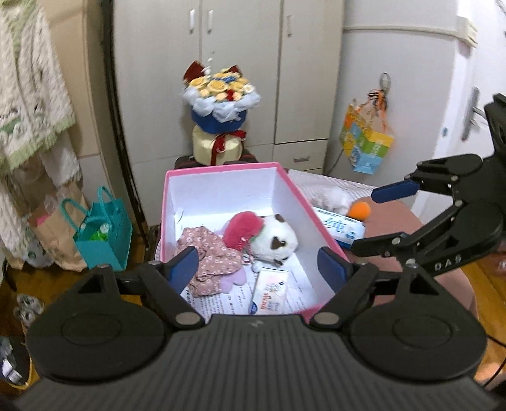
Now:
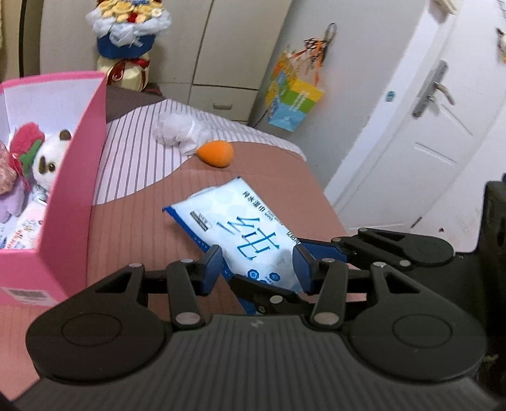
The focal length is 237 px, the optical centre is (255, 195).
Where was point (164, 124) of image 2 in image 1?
[326, 197]
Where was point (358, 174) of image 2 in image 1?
[430, 199]
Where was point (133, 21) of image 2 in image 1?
[232, 99]
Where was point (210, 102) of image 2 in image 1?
[291, 157]
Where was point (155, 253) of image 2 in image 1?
hidden
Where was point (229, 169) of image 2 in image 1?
[368, 221]
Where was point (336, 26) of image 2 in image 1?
[388, 75]
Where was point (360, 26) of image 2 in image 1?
[409, 74]
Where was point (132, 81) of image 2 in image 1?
[233, 151]
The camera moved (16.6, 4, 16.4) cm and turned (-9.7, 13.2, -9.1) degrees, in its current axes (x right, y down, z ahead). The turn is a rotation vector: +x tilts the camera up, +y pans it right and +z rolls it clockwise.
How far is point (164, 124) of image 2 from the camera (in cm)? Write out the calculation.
Match in image 1: (326, 197)
Lens distortion: too large to triangulate
Depth by eye: about 30.2 cm
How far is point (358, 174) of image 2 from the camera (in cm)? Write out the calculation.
Match in image 1: (430, 199)
Lens distortion: too large to triangulate
Depth by eye: about 73.7 cm
